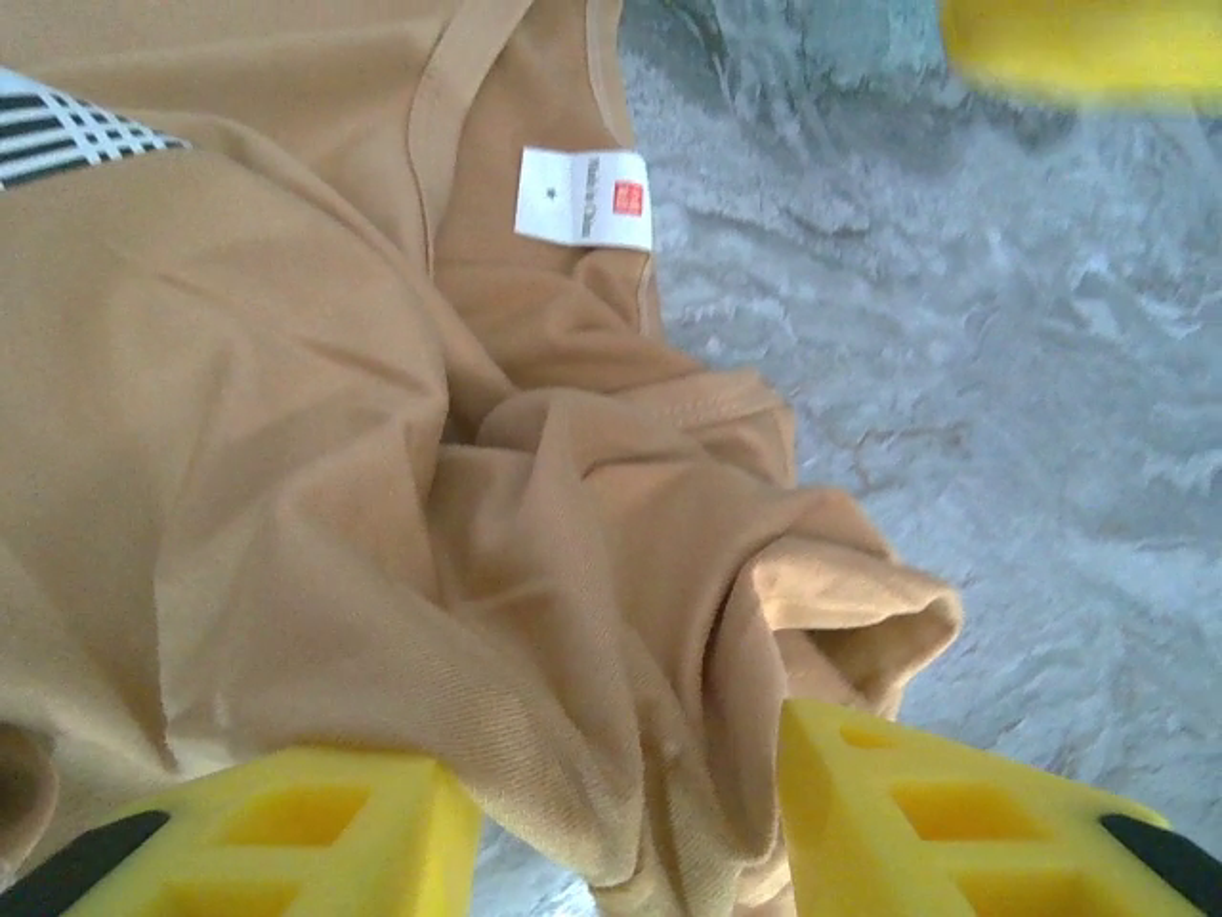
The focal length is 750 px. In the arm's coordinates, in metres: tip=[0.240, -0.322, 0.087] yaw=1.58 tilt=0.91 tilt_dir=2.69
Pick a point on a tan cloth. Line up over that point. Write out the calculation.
Tan cloth: at (367, 467)
Where the gripper would land: (630, 741)
Offset right in the picture ≈ -0.032 m
Offset up in the picture ≈ 0.036 m
Picture right, in the arm's axes = (cos(yaw), sin(yaw)) = (cos(1.58), sin(1.58)) = (-0.009, 1.000)
Picture up, in the arm's axes = (-sin(yaw), cos(yaw)) = (-1.000, -0.009)
Move = offset right × picture right + offset up × picture up = -0.032 × (-0.009, 1.000) + 0.036 × (-1.000, -0.009) = (-0.036, -0.032) m
Target = tip + move = (0.240, -0.322) + (-0.036, -0.032) = (0.204, -0.354) m
Distance to move = √((-0.036)² + (-0.032)²) = 0.048 m
Lined up before the move (within 0.02 m)? 0.048 ≥ 0.02, so no
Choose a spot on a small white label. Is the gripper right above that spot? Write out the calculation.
Small white label: at (579, 199)
Where the gripper would land: (630, 741)
Offset right in the picture ≈ 0.020 m (as if seen from straight overhead; perspective puts the point's pixel left of the landing spot)
Offset up in the picture ≈ 0.131 m
Picture right, in the arm's axes = (cos(yaw), sin(yaw)) = (cos(1.58), sin(1.58)) = (-0.009, 1.000)
Picture up, in the arm's axes = (-sin(yaw), cos(yaw)) = (-1.000, -0.009)
Move = offset right × picture right + offset up × picture up = 0.020 × (-0.009, 1.000) + 0.131 × (-1.000, -0.009) = (-0.131, 0.019) m
Target = tip + move = (0.240, -0.322) + (-0.131, 0.019) = (0.109, -0.303) m
Distance to move = √((-0.131)² + 0.019²) = 0.132 m
Lined up (within 0.02 m)? 0.132 ≥ 0.02, so no
